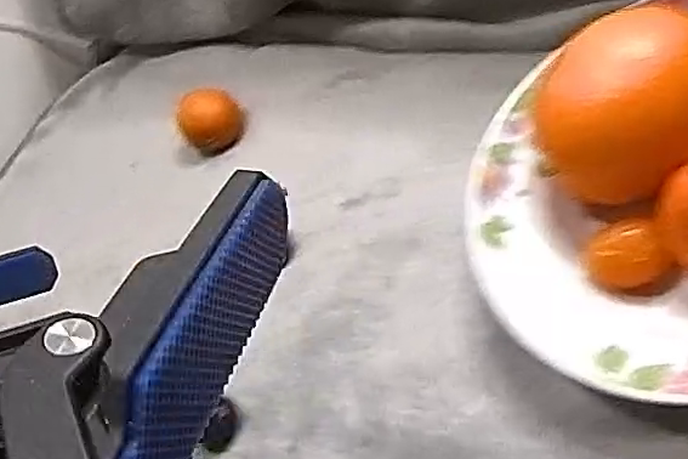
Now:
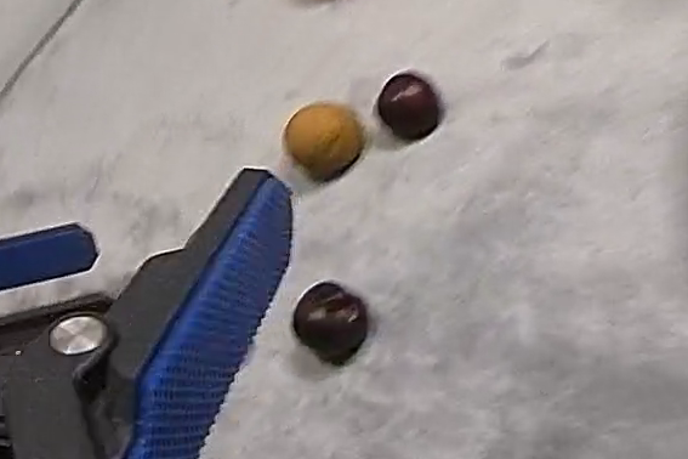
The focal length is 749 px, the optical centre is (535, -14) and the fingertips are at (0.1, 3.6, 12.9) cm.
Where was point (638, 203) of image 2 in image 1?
[437, 311]
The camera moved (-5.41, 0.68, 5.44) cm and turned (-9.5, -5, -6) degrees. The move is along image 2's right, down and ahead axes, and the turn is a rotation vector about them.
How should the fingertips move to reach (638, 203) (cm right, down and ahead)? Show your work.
Match in image 1: (437, 311)
Lens distortion: too large to triangulate
Depth by eye ≈ 21.9 cm
Right of the camera ≈ 3.1 cm
Down from the camera ≈ 6.6 cm
From the fingertips = (right, down, depth) - fingertips = (3.1, 6.6, 21.9) - (0.1, 3.6, 12.9) = (3.0, 3.0, 9.0) cm
If I closed now, would that point be between the fingertips? no
